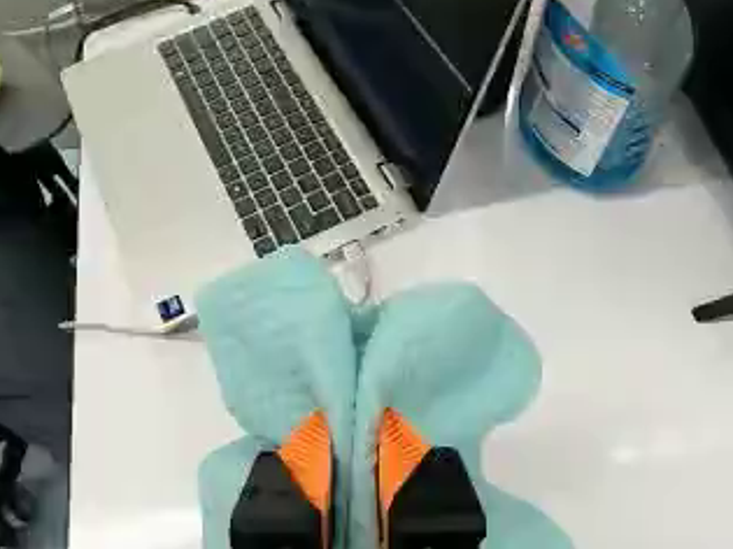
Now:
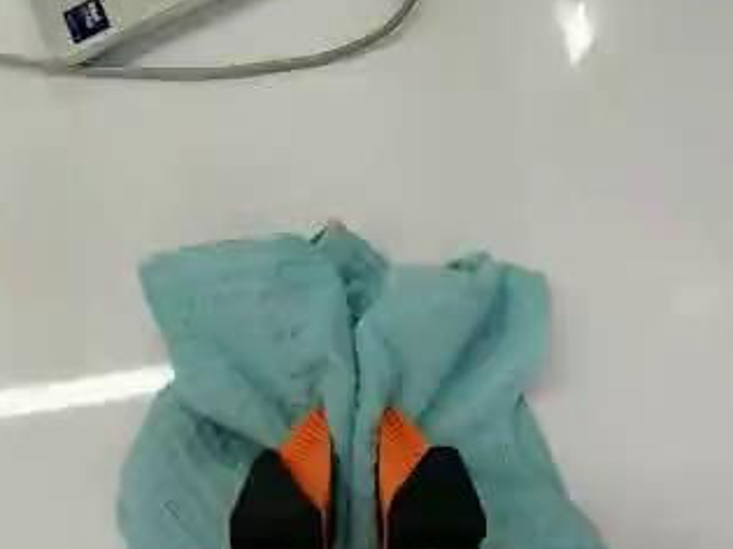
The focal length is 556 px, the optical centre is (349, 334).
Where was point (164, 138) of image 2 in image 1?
[215, 380]
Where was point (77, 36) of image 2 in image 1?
[165, 317]
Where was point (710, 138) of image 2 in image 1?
[551, 378]
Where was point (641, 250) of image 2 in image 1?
[512, 449]
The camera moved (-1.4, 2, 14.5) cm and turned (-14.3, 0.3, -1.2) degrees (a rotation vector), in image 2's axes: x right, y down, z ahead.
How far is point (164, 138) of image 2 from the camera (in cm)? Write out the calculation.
In image 1: (215, 380)
Lens distortion: small
Without the rotation = (215, 380) rotated by (14.3, -0.3, 1.2) degrees = (211, 237)
Parallax in y = 237 - 138 = 99 px
Pixels from centre = 237 - 334 = -97 px
Depth = (focal length · move down - pixels from centre · move ahead) / parallax = (556 · 2 - (-97) · 14.5) / 99 = (1112 - (-1406.5)) / 99 = 2518.5 / 99 = 25.4 cm
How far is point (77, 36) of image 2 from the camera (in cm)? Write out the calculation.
In image 1: (165, 317)
Lens distortion: small
Without the rotation = (165, 317) rotated by (14.3, -0.3, 1.2) degrees = (156, 170)
Parallax in y = 170 - 36 = 134 px
Pixels from centre = 170 - 334 = -164 px
Depth = (focal length · move down - pixels from centre · move ahead) / parallax = (556 · 2 - (-164) · 14.5) / 134 = (1112 - (-2378)) / 134 = 3490 / 134 = 26.0 cm
